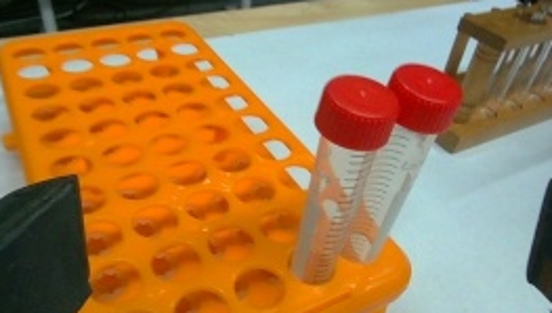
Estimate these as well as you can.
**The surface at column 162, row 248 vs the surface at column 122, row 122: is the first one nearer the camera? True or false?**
True.

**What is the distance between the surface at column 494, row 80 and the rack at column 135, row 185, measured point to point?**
0.26 metres.

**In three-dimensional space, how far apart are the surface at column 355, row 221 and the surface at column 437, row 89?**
0.05 metres.

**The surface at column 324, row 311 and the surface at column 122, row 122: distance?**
0.14 metres.

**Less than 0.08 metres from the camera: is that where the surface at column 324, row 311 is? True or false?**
False.

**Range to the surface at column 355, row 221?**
0.16 metres.

